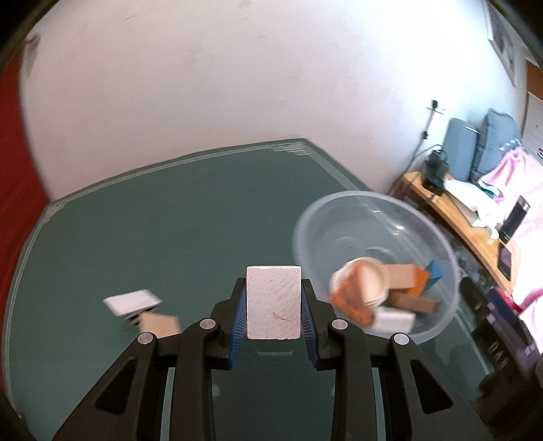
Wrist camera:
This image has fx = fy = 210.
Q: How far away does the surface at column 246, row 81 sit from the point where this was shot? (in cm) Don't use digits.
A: thirty-nine centimetres
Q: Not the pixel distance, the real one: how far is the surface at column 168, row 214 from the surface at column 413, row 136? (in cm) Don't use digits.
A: eighty-six centimetres
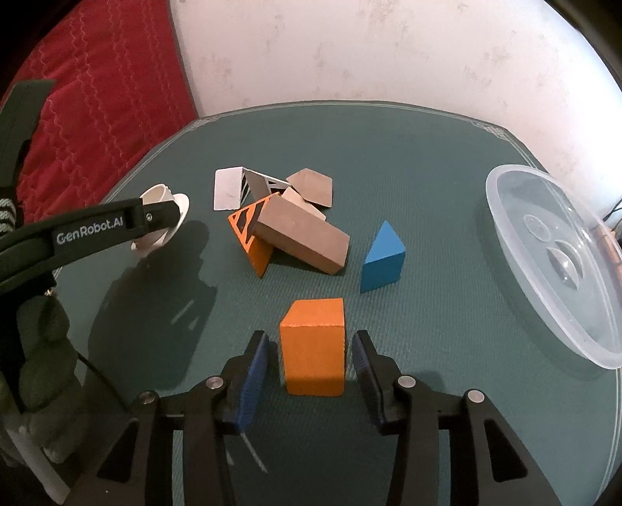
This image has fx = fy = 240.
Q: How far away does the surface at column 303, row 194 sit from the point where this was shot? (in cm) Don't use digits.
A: eighteen centimetres
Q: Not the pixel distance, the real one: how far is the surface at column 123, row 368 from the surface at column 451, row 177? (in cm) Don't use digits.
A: thirty-five centimetres
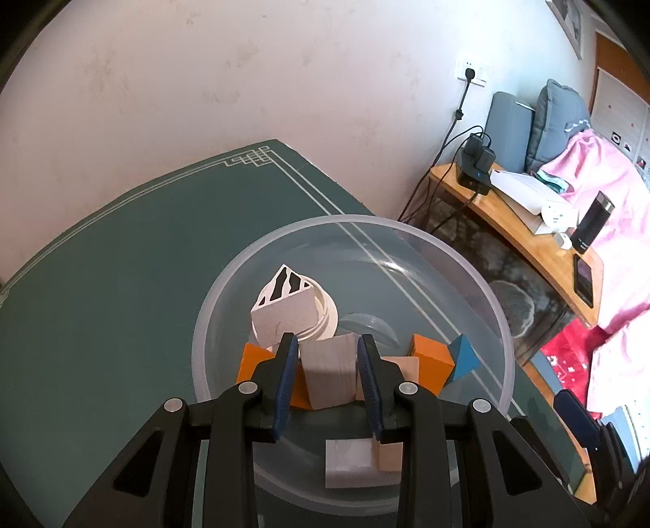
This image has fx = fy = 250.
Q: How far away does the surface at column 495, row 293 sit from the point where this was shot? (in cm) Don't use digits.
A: fifty-nine centimetres
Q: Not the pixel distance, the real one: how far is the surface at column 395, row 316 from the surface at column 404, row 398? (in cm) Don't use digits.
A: thirteen centimetres
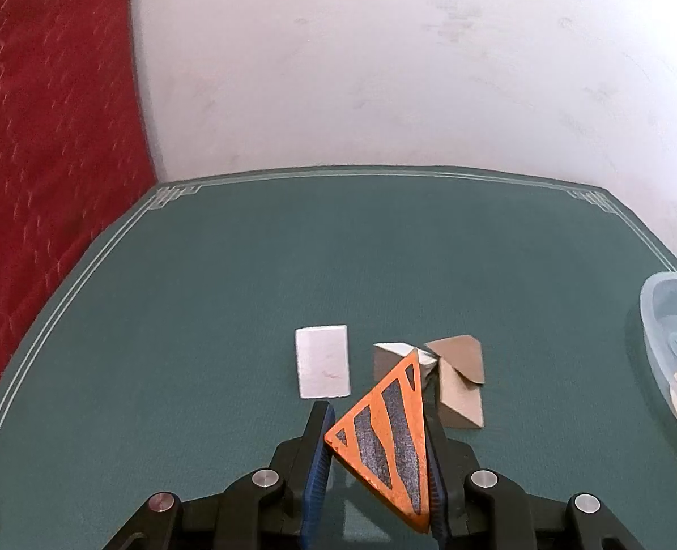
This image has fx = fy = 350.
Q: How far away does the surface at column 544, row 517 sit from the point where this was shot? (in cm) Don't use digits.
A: five centimetres
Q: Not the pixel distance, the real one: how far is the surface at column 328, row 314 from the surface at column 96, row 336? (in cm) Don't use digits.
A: twenty-one centimetres
